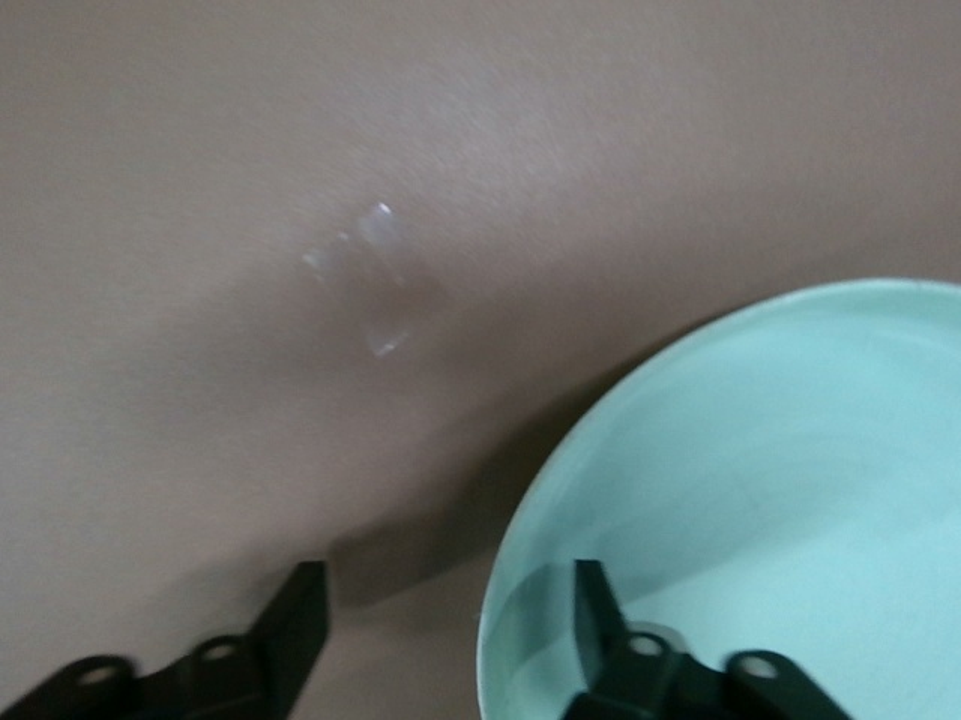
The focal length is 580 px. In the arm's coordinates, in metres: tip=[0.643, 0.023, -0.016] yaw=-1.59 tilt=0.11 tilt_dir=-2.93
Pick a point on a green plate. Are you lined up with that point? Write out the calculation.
Green plate: at (781, 495)
Spot straight below the gripper: (448, 586)
Error right in the picture ≈ 0.084 m
Error up in the picture ≈ 0.033 m
Picture right, in the arm's axes = (cos(yaw), sin(yaw)) = (cos(-1.59), sin(-1.59)) = (-0.019, -1.000)
Picture up, in the arm's axes = (-sin(yaw), cos(yaw)) = (1.000, -0.019)
Move = error right × picture right + error up × picture up = 0.084 × (-0.019, -1.000) + 0.033 × (1.000, -0.019) = (0.031, -0.085) m
Goal = tip + move = (0.643, 0.023) + (0.031, -0.085) = (0.674, -0.062) m
Length of the move = √(0.031² + (-0.085)²) = 0.090 m
Lined up (within 0.02 m)? 0.090 ≥ 0.02, so no
